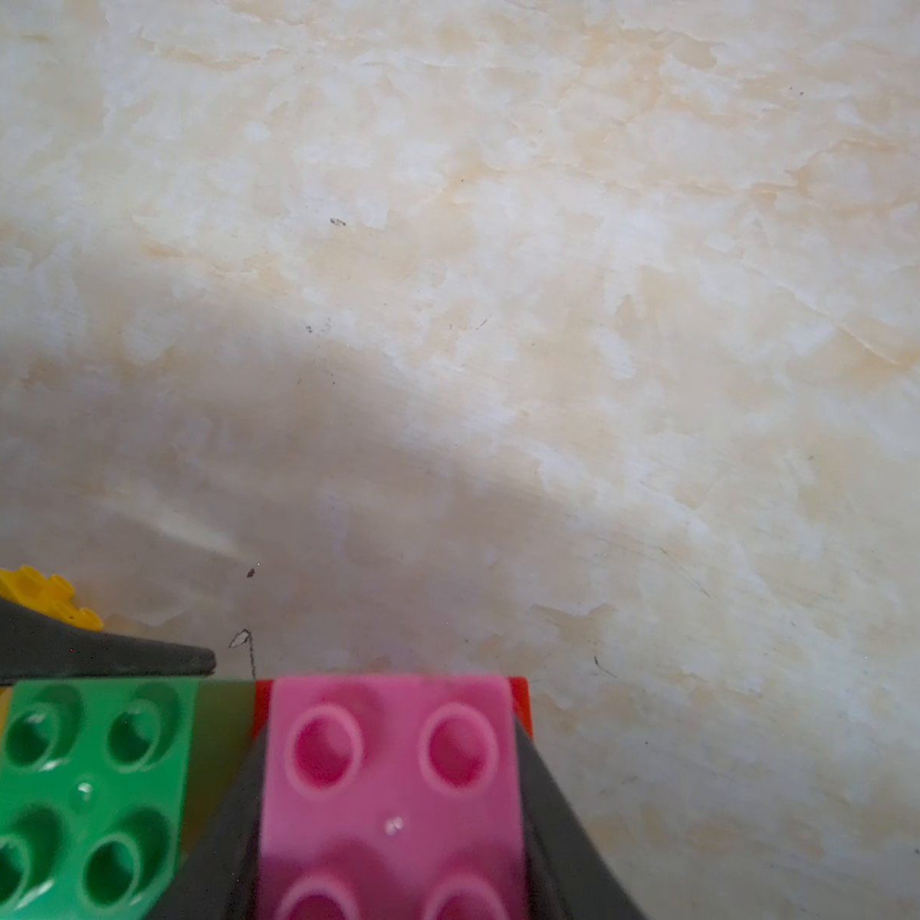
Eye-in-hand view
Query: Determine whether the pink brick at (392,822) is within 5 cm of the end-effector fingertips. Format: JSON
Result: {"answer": true}
